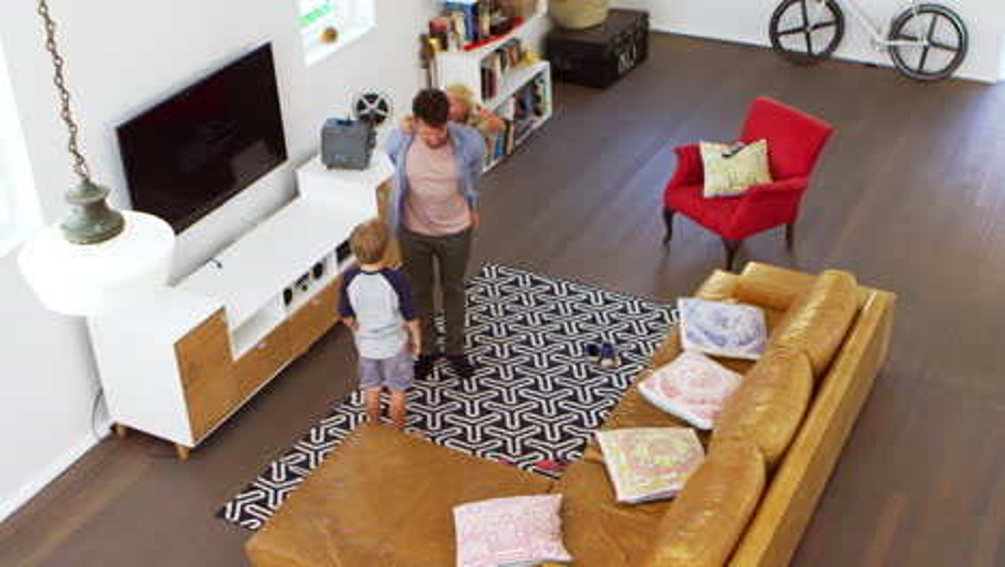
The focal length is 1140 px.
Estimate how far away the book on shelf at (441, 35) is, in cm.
746.5
